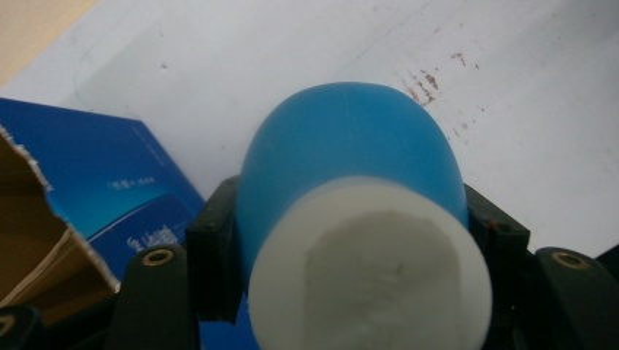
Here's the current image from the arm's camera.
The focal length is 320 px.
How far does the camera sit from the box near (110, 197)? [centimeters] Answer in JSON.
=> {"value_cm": 21.1}
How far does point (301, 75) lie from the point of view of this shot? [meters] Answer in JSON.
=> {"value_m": 0.312}
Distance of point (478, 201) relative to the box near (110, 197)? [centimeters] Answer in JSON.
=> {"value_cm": 21.8}
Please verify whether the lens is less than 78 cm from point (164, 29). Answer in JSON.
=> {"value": true}
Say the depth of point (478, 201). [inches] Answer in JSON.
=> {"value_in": 3.6}
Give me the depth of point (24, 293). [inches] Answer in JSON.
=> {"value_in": 8.7}
